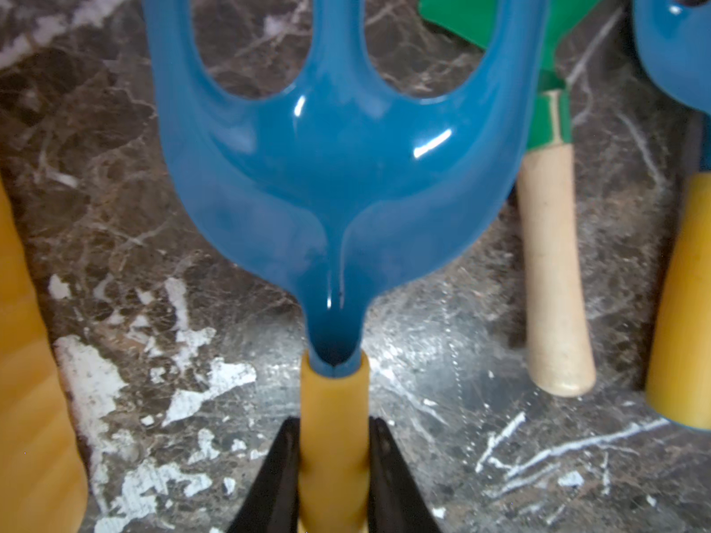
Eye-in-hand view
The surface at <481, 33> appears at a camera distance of 10.8 centimetres.
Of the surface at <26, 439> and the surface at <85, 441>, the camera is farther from the surface at <85, 441>.
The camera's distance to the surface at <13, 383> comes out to 9.4 centimetres.
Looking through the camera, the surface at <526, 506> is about 16.7 centimetres away.
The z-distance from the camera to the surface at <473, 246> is 13.0 centimetres.
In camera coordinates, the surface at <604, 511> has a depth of 17.4 centimetres.
